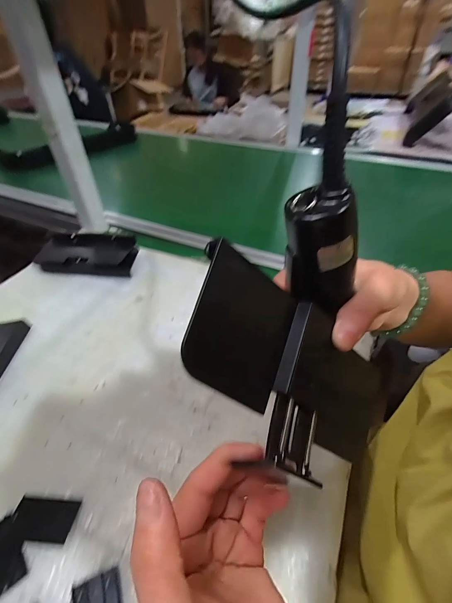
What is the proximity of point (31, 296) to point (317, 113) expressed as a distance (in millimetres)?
1557

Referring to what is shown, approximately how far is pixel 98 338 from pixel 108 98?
1854 millimetres

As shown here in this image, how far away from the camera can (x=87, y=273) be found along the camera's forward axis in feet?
1.72

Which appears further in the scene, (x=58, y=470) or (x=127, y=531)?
(x=58, y=470)

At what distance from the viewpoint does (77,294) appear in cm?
49.7

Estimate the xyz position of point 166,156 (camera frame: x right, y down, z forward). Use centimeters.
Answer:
(-22.6, -55.4, 115.1)

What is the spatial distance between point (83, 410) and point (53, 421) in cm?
3.1

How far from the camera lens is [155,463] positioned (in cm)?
30.1

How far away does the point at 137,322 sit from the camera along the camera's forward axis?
0.45 meters

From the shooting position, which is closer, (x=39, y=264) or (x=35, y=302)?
(x=35, y=302)

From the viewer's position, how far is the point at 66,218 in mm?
739

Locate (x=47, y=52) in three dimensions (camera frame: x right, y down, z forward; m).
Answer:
(-0.260, -0.362, 0.439)

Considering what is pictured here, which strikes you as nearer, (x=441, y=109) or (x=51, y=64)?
(x=51, y=64)

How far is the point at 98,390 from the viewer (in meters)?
0.36

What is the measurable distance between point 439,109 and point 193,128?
1856mm

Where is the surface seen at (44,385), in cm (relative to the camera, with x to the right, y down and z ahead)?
(-21.8, 10.1, 36.0)

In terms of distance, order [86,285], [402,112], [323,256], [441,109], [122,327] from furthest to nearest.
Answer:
[402,112], [441,109], [86,285], [122,327], [323,256]

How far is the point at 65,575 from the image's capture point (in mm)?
242

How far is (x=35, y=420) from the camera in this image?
0.33 m

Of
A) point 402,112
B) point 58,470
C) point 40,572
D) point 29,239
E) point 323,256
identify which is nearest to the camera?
point 323,256

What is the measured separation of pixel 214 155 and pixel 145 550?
1.13 m

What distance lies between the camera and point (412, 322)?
278 mm

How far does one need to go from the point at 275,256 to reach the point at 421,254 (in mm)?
331
